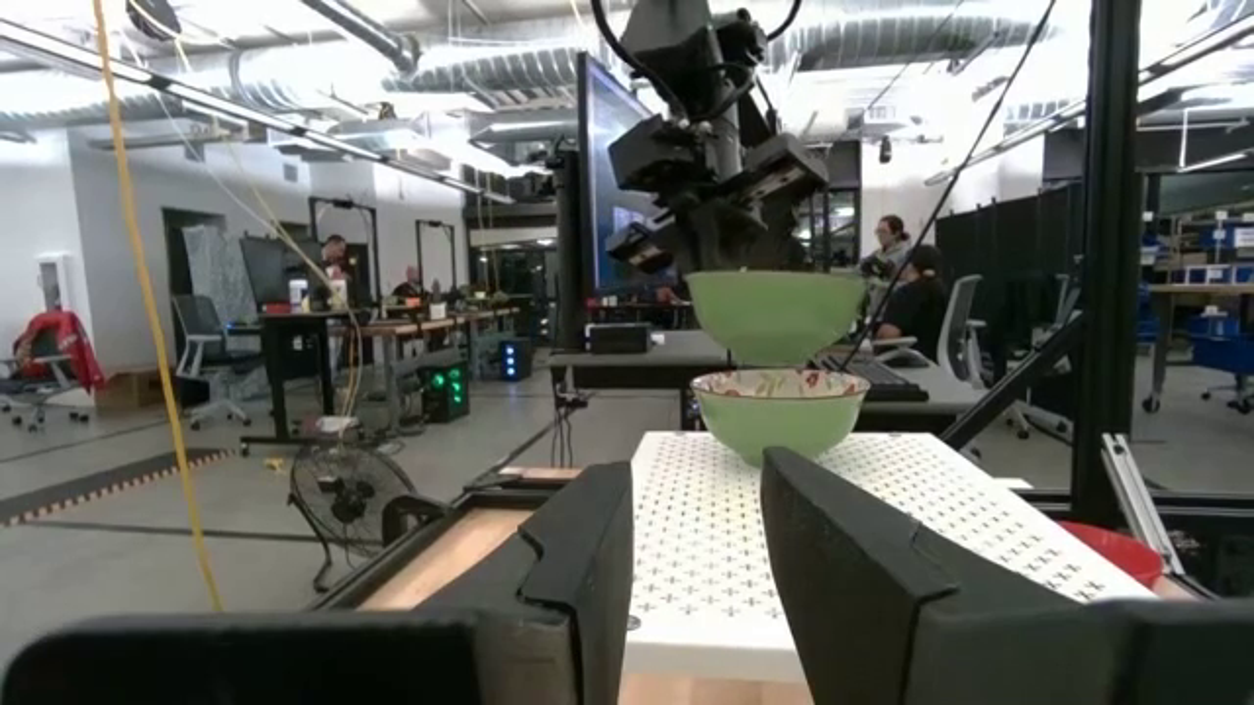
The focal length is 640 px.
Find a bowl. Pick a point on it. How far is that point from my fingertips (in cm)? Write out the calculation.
Where the fingertips would meet: at (690, 470), depth ≈ 11.0 cm
Bowl: at (790, 410), depth ≈ 38.5 cm
Ahead = object depth − fingertip depth = 38.5 − 11.0 = 27.5 cm
Right of the fingertips ≈ 8.6 cm
Down from the fingertips ≈ 1.2 cm
Total distance = √(ahead² + right² + down²) = √(27.5² + 8.6² + 1.2²) = 28.8 cm
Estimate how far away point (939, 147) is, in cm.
532.5
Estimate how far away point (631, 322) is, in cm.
131.2
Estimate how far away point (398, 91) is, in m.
4.742
